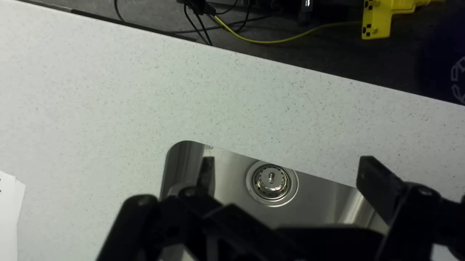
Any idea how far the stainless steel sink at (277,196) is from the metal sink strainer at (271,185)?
Approximately 0.028 m.

